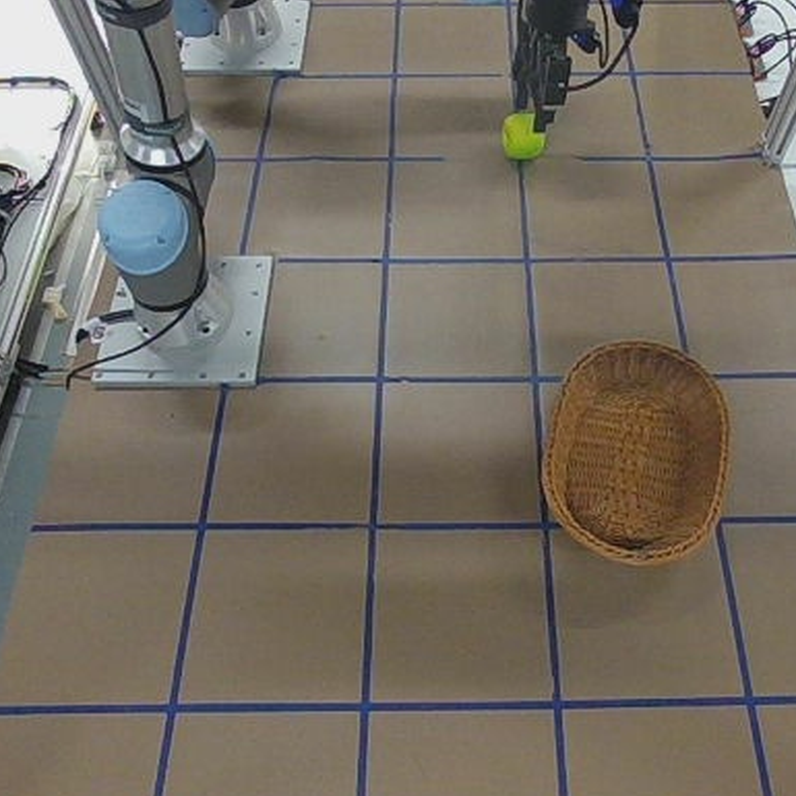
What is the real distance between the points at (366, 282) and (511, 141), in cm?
38.1
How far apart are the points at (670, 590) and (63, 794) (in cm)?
78.8
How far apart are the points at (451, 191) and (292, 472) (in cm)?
60.8
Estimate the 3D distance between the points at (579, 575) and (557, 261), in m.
0.550
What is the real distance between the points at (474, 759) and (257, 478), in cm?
48.2
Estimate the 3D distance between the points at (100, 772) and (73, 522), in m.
0.336
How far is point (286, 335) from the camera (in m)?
1.224
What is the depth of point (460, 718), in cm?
93.6
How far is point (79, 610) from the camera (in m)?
1.005
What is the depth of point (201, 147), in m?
1.090
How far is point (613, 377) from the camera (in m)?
1.156
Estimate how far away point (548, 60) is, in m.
0.900
